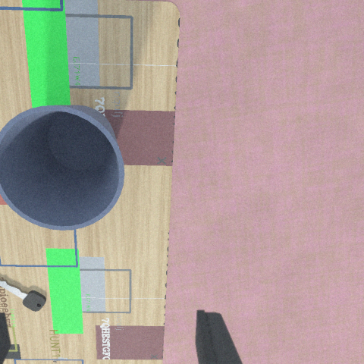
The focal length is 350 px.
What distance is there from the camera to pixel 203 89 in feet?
0.881

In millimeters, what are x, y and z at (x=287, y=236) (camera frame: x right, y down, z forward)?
(93, 48, 323)

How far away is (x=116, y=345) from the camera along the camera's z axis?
0.351 meters

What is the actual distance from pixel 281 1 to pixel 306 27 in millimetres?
26

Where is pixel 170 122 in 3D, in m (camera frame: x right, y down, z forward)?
(-0.010, -0.047, 0.274)

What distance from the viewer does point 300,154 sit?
295 millimetres

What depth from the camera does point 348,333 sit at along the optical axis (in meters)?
0.371

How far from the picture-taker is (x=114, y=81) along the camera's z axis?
25.9 centimetres

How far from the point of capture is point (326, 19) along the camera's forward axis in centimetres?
26.0

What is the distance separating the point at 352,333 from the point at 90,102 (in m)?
0.340

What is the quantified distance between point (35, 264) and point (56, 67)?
17.4 cm

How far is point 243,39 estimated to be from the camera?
0.849 feet

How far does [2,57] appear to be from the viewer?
244 mm

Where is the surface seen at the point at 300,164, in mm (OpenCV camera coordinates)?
(96, -14, 299)

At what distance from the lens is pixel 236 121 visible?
0.919ft
